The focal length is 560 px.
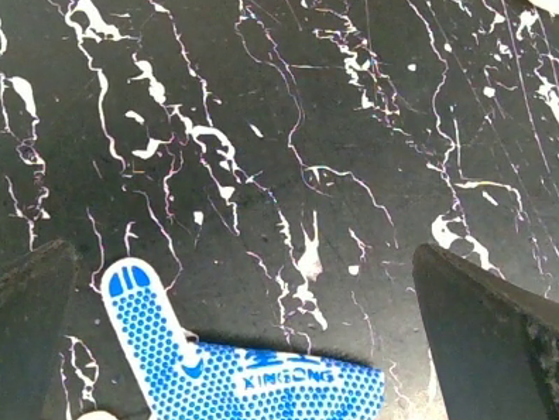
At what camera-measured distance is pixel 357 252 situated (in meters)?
0.314

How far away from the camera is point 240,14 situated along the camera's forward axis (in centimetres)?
32.5

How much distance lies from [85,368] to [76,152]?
0.117 metres

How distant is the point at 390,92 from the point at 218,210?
123mm

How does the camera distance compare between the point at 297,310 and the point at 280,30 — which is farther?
the point at 280,30

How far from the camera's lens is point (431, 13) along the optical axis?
0.340m

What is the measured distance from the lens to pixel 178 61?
0.317 meters

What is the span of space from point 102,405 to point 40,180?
0.410 ft

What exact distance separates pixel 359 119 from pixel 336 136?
1.7 cm

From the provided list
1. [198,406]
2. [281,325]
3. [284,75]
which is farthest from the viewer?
[284,75]

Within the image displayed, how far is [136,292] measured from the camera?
0.931ft

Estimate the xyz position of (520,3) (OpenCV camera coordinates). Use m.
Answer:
(0.150, -0.129, 0.348)

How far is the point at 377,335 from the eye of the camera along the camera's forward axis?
0.309 m

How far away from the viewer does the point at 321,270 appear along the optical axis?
31.0 cm

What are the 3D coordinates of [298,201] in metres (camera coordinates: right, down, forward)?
(0.010, -0.005, 0.314)

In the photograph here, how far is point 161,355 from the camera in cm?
27.9

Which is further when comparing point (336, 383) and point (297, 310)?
point (297, 310)

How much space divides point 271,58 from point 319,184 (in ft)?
0.262

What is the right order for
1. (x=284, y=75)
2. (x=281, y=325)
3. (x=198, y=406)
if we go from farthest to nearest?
(x=284, y=75) → (x=281, y=325) → (x=198, y=406)

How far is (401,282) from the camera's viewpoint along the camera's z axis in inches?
12.37

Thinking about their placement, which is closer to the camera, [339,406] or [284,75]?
[339,406]

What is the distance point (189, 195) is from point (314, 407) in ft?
0.419

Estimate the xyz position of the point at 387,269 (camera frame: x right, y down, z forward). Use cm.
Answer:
(6.0, 3.3, 31.4)
